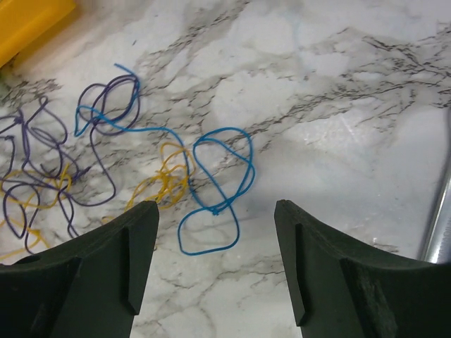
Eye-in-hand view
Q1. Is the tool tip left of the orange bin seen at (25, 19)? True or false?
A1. False

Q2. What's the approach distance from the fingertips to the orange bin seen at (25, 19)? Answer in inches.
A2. 5.7 inches

